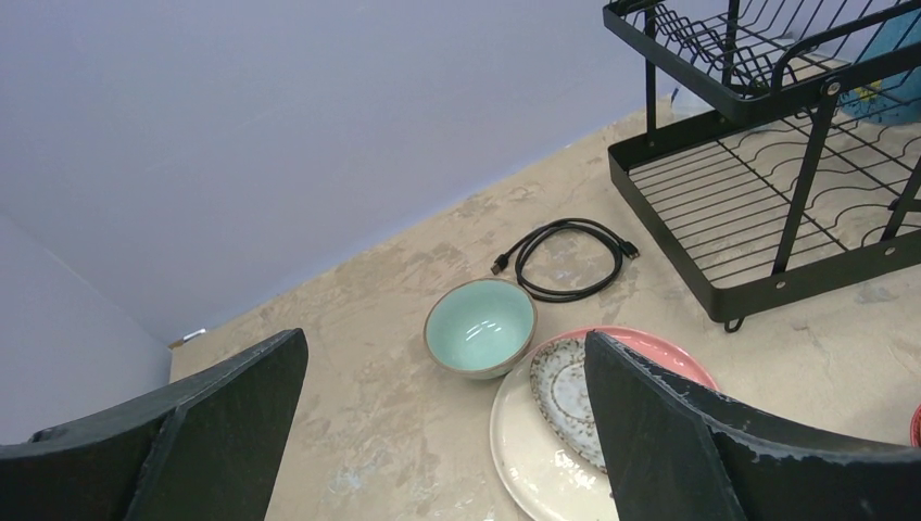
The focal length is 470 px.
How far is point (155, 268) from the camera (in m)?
0.650
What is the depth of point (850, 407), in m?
0.384
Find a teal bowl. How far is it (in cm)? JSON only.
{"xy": [481, 322], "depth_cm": 51.9}
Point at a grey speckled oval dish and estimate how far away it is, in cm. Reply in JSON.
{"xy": [557, 364], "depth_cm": 47.3}
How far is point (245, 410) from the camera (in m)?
0.107
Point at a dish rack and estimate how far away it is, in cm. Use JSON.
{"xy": [769, 185], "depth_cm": 55.5}
